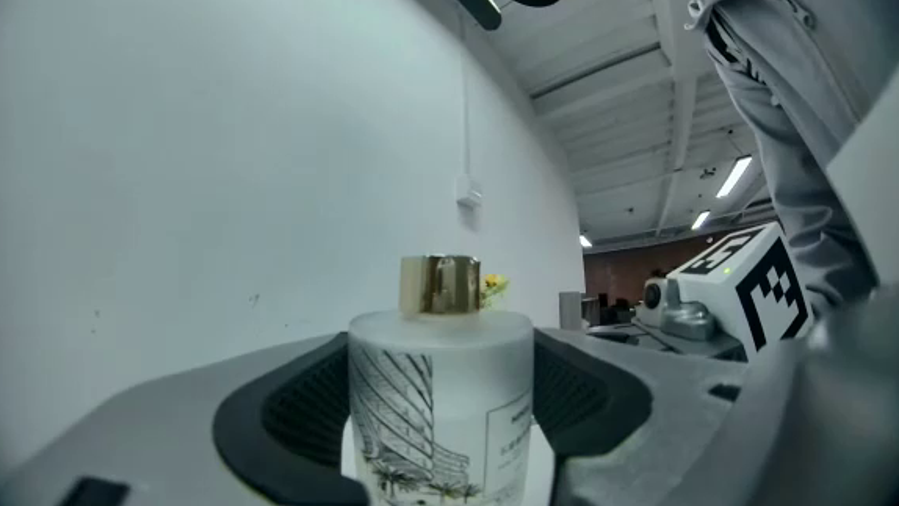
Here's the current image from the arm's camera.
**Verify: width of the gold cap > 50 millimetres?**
No.

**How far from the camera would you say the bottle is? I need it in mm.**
58

